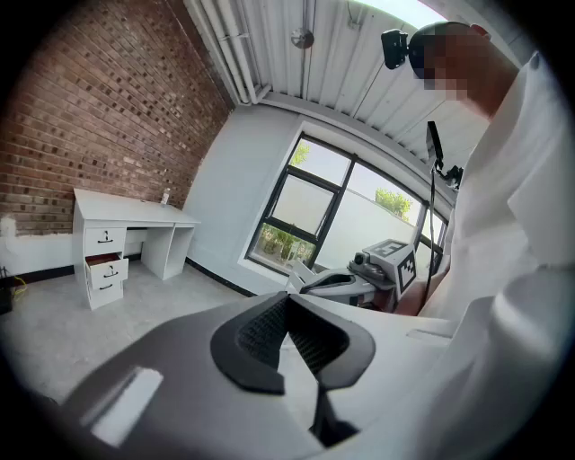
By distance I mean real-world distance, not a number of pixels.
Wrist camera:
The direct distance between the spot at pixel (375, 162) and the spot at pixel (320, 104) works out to 123.8 cm.
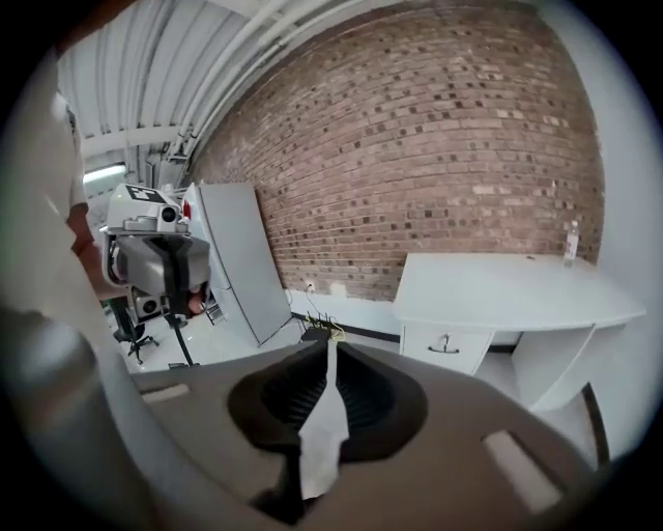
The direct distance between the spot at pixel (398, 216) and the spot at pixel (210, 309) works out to 256.6 cm.
